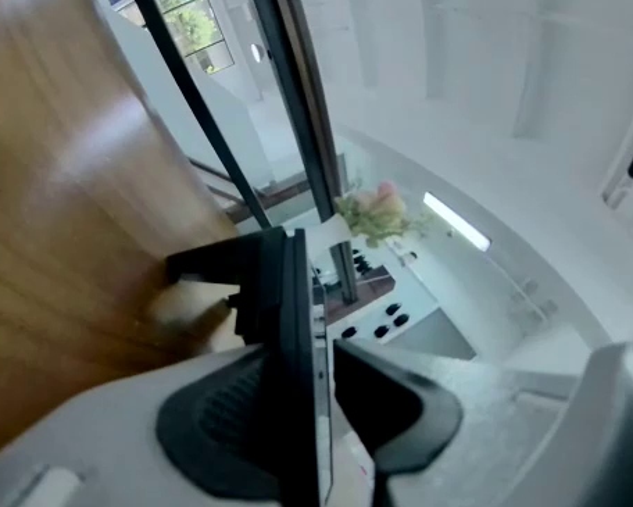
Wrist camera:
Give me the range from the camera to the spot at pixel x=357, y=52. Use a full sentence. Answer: Along the camera's viewing axis, the spot at pixel x=357, y=52 is 292.8 centimeters out.
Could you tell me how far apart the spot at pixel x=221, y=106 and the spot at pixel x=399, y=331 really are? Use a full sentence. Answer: The estimated distance from the spot at pixel x=399, y=331 to the spot at pixel x=221, y=106 is 350.6 centimeters.
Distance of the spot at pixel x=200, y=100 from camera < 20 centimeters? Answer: No
